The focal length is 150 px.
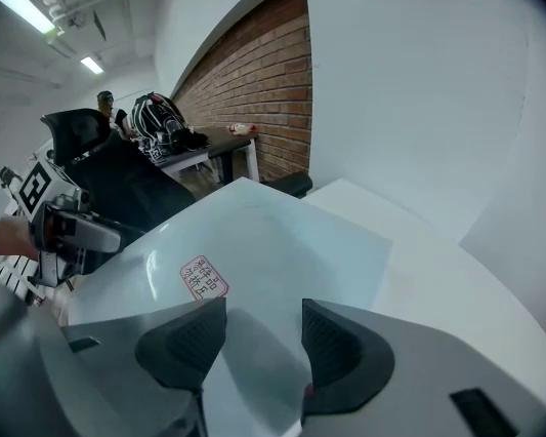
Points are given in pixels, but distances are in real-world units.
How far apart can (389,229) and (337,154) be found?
8.51 inches

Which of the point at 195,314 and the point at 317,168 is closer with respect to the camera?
the point at 195,314

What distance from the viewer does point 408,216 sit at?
0.826 ft

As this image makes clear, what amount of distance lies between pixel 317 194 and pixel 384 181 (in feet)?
0.487

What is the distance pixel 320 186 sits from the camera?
17.58 inches

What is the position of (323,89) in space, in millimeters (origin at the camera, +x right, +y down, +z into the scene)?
(119, -300, 295)

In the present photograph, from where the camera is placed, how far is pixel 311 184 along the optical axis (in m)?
0.408

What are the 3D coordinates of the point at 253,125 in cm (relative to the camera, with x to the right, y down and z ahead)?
(-12.0, -59.2, 90.0)

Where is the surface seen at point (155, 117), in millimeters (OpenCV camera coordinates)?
(-706, -619, 700)

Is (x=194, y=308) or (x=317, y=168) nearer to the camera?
(x=194, y=308)

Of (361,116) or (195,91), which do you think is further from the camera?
(195,91)

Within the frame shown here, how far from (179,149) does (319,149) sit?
0.777 metres

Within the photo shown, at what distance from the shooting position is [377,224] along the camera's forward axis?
0.809 ft

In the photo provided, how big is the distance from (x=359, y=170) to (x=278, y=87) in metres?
0.602

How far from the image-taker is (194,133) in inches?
32.84

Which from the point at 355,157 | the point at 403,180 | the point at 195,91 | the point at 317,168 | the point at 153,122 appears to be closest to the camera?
the point at 403,180

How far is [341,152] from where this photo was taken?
1.118 ft

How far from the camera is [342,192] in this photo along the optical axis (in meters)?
0.324

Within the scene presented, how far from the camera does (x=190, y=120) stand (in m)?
2.149

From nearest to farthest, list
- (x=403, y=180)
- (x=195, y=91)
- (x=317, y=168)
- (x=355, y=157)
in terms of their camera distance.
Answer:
(x=403, y=180), (x=355, y=157), (x=317, y=168), (x=195, y=91)

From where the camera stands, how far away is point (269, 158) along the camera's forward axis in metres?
0.932

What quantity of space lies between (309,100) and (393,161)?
1.507 feet

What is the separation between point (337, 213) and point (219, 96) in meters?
1.396
